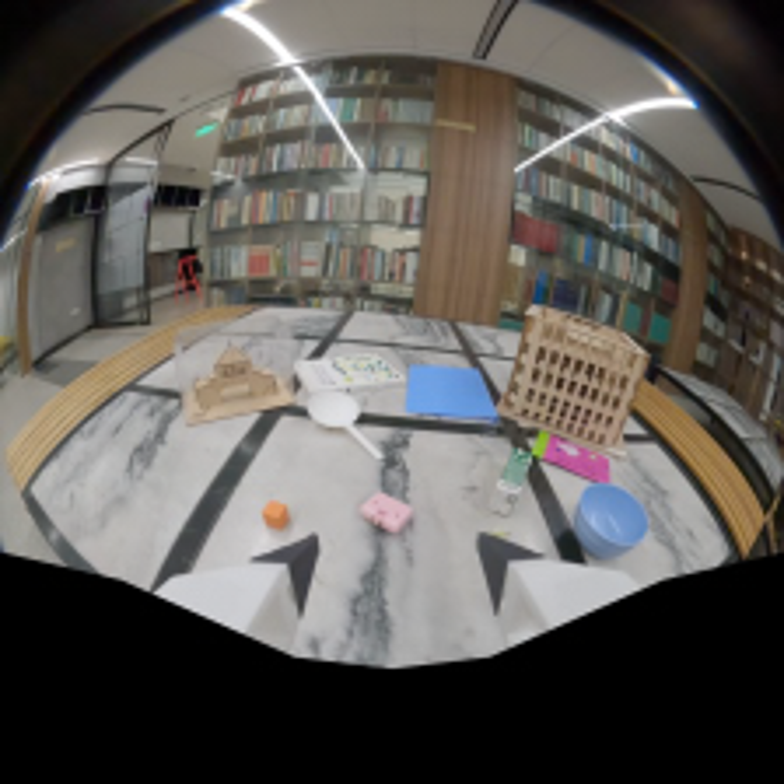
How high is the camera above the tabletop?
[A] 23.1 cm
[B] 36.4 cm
B
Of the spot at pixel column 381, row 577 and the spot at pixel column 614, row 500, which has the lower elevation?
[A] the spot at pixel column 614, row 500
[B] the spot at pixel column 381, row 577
B
